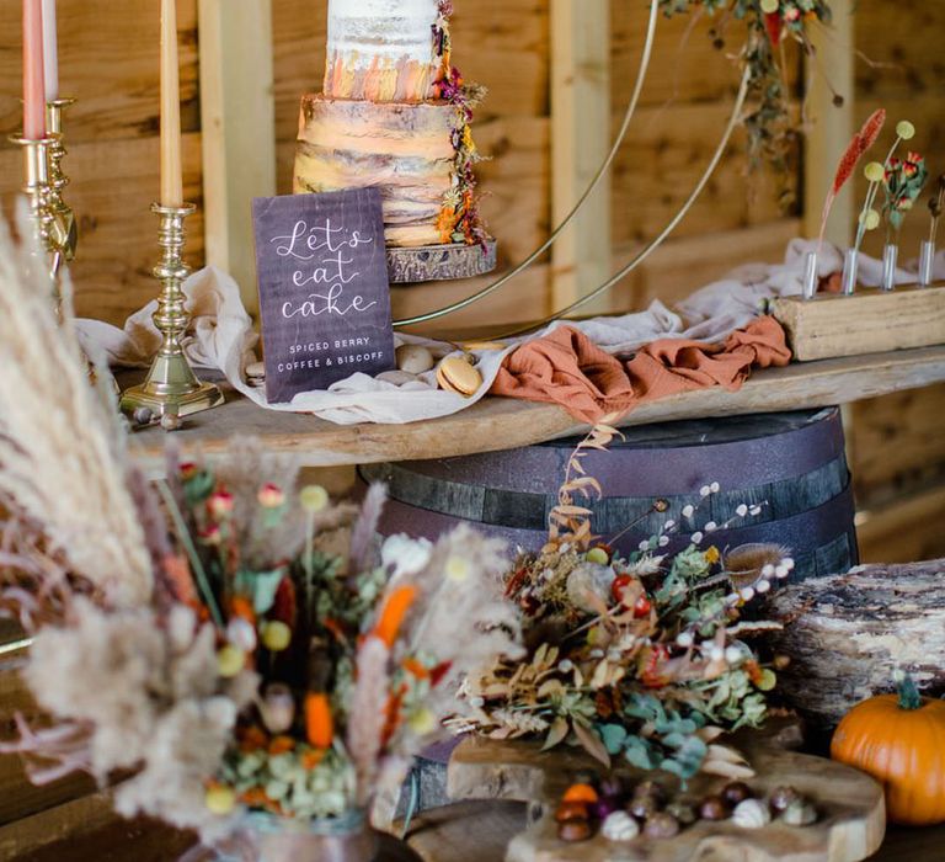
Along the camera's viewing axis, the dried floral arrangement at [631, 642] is 7.6 feet out.
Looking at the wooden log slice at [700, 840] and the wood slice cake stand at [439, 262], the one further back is the wood slice cake stand.
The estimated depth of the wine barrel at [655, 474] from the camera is 8.3 feet.
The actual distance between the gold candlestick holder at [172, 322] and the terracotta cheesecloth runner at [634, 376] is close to 1.8 feet.
